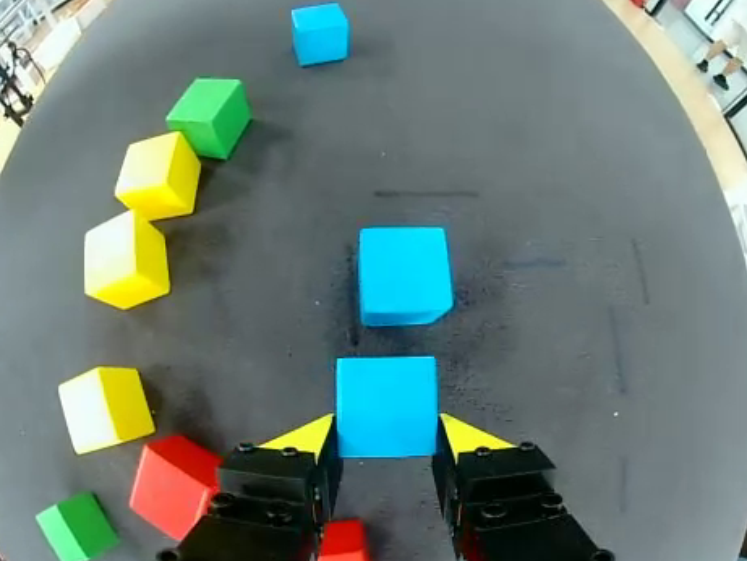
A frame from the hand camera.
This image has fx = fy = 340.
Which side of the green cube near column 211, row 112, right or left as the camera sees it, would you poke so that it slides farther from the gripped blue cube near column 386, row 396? right
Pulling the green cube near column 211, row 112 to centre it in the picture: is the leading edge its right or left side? right
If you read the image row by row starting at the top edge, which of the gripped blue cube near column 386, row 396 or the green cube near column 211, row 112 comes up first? the green cube
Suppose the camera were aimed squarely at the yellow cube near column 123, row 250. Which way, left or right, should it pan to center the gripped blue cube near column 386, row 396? right
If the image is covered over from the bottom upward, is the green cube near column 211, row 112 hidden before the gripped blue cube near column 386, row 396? no
